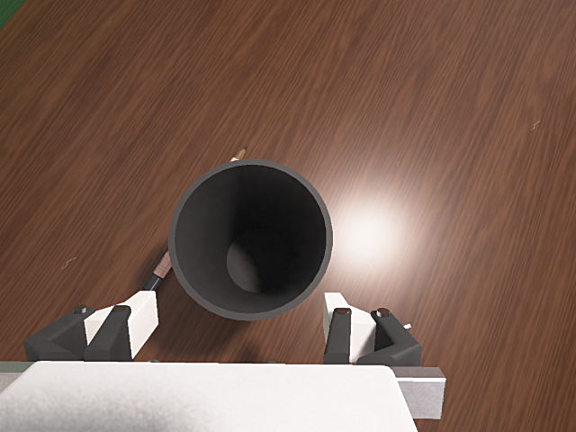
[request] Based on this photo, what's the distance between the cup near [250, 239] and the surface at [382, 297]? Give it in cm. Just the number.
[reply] 10.5
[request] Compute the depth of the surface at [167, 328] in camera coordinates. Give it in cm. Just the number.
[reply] 24.2
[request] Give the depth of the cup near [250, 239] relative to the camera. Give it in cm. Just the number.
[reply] 25.5
